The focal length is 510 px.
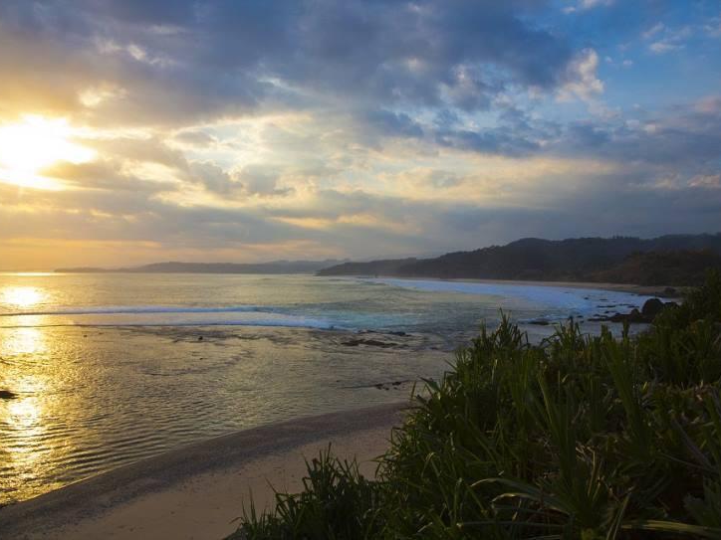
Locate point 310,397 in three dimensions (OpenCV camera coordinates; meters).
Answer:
(-1.29, 3.27, 13.15)

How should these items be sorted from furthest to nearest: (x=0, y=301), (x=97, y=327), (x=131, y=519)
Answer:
1. (x=0, y=301)
2. (x=97, y=327)
3. (x=131, y=519)

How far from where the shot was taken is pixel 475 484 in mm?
2373

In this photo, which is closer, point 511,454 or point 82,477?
point 511,454

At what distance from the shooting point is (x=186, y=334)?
88.6 ft

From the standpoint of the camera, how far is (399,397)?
1304 cm

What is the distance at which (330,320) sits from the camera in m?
34.8

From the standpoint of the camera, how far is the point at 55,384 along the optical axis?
567 inches

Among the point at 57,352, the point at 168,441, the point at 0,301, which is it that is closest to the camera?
the point at 168,441

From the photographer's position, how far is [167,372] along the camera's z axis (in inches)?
646

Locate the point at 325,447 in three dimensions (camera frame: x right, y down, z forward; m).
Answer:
(-0.60, 3.03, 8.76)

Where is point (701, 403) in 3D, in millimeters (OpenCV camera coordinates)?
(1633, 640, 2462)

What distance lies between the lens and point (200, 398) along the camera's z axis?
12.9 metres

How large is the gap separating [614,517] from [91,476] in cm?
775

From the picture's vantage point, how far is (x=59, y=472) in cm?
772

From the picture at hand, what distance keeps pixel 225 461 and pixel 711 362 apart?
682cm

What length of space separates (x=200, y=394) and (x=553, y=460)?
12306 millimetres

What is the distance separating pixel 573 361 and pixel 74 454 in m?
8.34

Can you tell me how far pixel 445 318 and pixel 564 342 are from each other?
102 feet

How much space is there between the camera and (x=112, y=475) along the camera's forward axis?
7.47 metres

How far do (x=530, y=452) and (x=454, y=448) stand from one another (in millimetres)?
410

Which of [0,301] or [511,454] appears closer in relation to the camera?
[511,454]

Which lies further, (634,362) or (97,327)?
(97,327)
